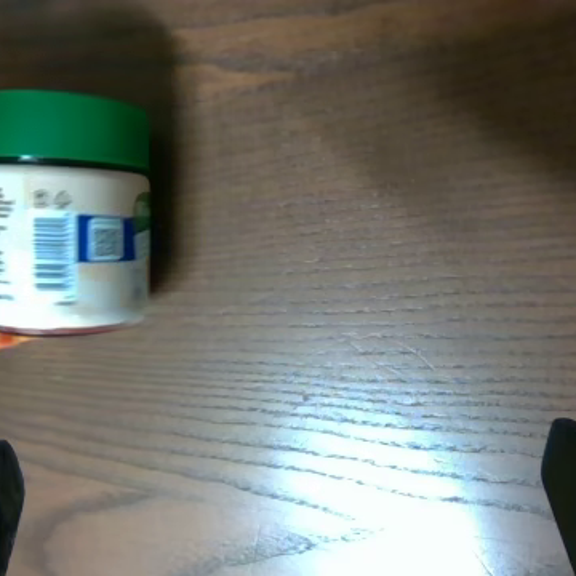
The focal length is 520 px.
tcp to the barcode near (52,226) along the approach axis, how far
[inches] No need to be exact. 4 in
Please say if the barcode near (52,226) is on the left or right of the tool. Left
